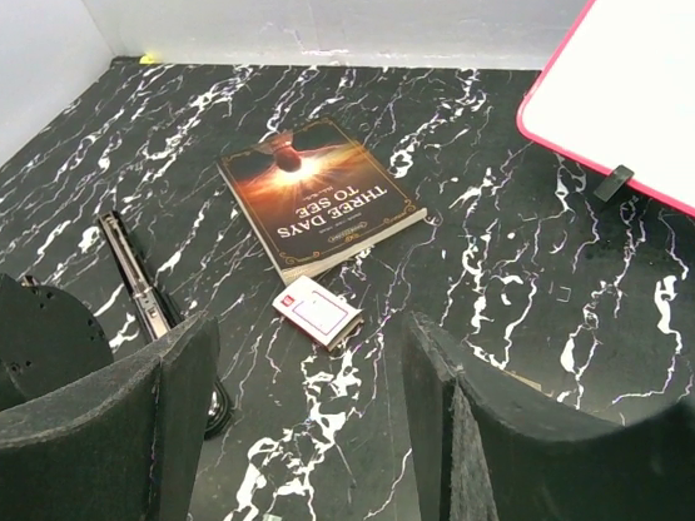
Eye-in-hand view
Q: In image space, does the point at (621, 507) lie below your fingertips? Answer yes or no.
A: Yes
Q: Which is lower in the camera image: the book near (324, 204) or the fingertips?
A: The fingertips
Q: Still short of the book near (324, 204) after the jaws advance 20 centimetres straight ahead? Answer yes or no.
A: Yes
